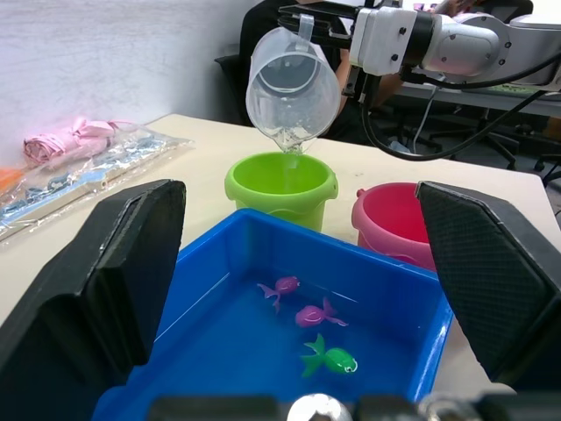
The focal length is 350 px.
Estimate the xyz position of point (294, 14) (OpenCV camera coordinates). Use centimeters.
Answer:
(1.3, -15.8, 27.5)

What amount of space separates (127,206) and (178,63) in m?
0.854

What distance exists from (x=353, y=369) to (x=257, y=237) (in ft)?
0.444

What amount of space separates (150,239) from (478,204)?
6.7cm

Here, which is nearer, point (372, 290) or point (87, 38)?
point (372, 290)

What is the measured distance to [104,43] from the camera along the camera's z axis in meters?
0.665

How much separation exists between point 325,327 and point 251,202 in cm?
12.8

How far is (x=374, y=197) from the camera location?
1.035ft

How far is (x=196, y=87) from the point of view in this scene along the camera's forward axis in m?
0.876

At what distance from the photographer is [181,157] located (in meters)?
0.620

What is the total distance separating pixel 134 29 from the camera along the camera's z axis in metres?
0.717

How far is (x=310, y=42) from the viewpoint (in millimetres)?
269

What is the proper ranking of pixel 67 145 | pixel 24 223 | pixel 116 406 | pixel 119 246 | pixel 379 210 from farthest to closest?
1. pixel 67 145
2. pixel 24 223
3. pixel 379 210
4. pixel 116 406
5. pixel 119 246

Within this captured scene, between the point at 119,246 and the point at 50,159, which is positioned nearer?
the point at 119,246

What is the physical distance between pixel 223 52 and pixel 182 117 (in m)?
0.240

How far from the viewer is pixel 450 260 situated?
0.264 ft

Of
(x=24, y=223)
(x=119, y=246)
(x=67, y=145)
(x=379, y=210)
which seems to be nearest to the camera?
(x=119, y=246)

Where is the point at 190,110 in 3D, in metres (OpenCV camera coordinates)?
(-0.224, -0.256, 0.874)

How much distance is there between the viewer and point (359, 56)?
10.69 inches

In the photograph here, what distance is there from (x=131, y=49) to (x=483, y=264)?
0.815m

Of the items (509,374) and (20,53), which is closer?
(509,374)

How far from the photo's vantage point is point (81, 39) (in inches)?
24.51

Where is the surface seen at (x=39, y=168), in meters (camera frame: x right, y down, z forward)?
(-0.362, -0.065, 0.521)
